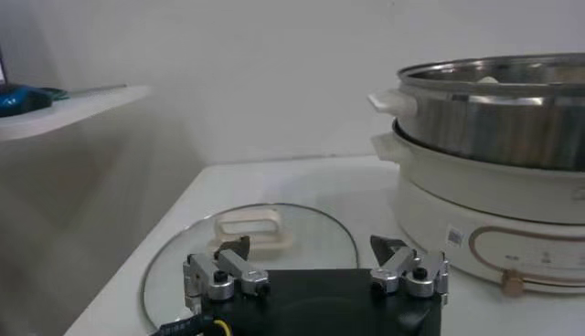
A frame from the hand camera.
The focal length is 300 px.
[request] Can you tell how far the spot at pixel column 417, row 157 is from the camera? Give it in millimeters.
[reply] 351
[request] Where along the depth axis is the spot at pixel column 556, row 173, counting from the camera? Give it in millimeters.
[reply] 250
[request] Ranking the spot at pixel column 266, row 115 and the spot at pixel column 169, row 309 by distance from the camera, which comes out farther?
[reply] spot at pixel column 266, row 115
[request] So how far away from us is the spot at pixel column 317, row 68 in this picture? Give it in millimeters.
[reply] 664
[request] Need depth of the spot at pixel column 126, row 129 from the camera. Give it in millimeters.
[reply] 730
[request] From this vantage point, how far off is the spot at pixel column 291, row 47? Give it in millimeters.
[reply] 649
